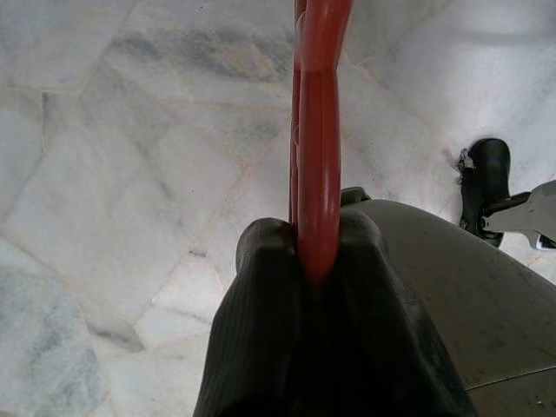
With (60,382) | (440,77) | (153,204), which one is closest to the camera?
(440,77)

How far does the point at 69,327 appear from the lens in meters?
0.68

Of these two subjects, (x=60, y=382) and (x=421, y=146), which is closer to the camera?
(x=421, y=146)

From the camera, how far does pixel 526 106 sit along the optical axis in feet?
1.81

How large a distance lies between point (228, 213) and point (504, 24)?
525 millimetres

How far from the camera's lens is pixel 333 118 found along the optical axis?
69 mm

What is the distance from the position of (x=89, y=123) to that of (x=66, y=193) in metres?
0.14

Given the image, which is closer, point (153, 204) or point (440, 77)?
point (440, 77)

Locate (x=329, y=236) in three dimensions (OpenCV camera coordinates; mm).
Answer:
(9, 6, 69)

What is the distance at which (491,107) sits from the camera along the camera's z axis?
55.5 centimetres

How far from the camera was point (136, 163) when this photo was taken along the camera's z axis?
2.019 ft

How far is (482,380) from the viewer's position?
97 mm

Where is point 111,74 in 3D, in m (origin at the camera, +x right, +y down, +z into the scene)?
(-0.288, -0.227, 0.593)

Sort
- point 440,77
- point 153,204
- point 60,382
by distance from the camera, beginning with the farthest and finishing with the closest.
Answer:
1. point 60,382
2. point 153,204
3. point 440,77

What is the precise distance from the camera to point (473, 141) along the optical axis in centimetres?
56.4

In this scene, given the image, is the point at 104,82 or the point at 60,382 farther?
the point at 60,382

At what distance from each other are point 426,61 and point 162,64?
16.72 inches

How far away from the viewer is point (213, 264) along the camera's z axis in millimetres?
634

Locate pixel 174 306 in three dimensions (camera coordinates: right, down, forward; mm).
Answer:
(-200, 183, 656)

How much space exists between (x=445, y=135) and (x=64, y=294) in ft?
2.44

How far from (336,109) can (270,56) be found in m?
0.54

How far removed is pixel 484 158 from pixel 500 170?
0.03 meters

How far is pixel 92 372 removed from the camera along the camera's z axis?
2.282 ft
